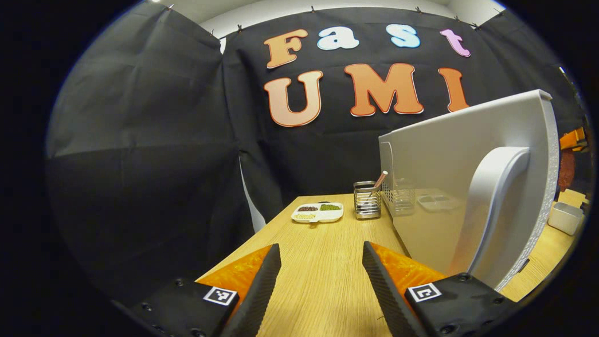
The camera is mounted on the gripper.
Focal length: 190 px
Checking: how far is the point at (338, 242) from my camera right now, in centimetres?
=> 37 cm.
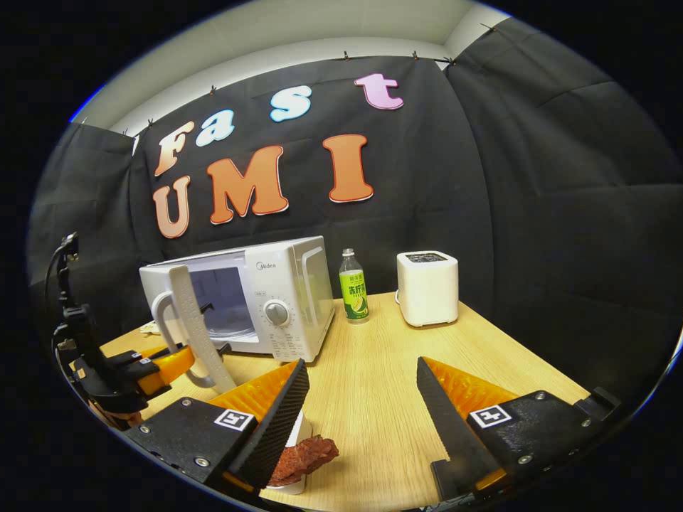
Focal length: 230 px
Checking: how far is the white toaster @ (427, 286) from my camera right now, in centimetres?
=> 41 cm.
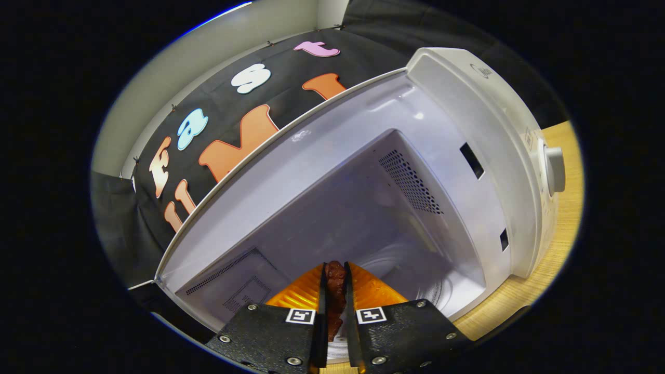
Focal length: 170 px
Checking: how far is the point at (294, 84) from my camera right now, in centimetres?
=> 47 cm.
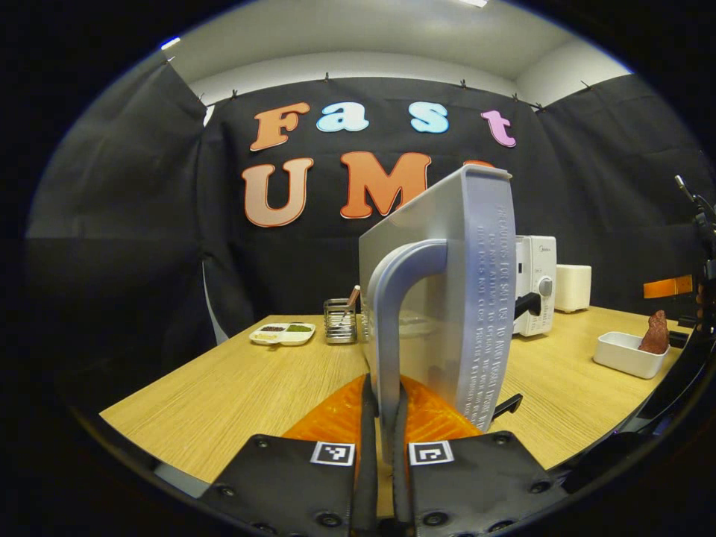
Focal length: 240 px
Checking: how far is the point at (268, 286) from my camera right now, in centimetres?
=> 95 cm.
